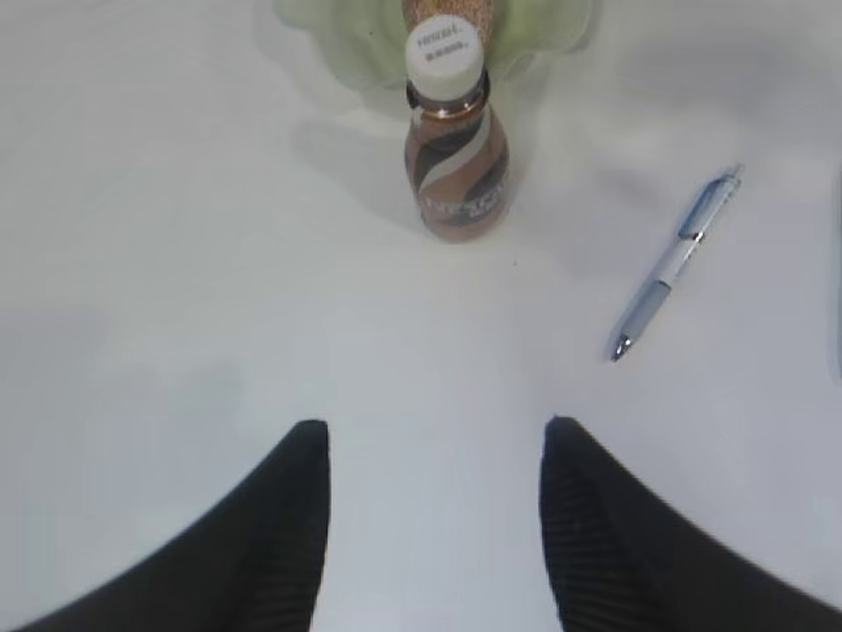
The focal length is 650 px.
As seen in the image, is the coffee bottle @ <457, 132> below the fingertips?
no
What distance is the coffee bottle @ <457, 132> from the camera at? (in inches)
approx. 11.8 inches
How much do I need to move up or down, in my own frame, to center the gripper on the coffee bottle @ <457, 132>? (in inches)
1.4 inches up
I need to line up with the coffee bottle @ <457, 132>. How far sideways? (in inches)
0.5 inches right
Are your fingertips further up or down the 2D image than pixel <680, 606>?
up
